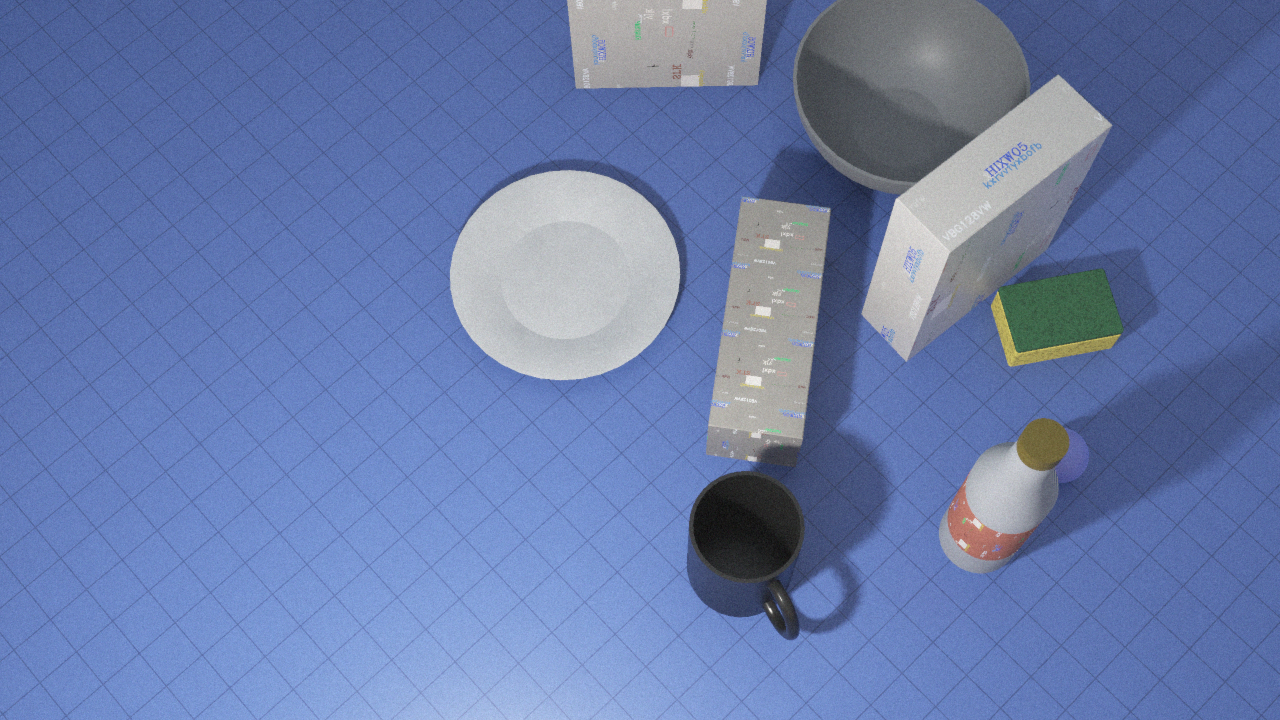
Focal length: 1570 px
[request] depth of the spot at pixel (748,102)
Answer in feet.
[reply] 4.4
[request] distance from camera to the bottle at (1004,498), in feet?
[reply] 3.5
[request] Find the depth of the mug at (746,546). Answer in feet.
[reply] 4.0
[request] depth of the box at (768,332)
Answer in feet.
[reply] 3.9
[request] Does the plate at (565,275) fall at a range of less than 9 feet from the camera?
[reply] Yep
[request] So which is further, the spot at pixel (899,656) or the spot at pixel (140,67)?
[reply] spot at pixel (140,67)
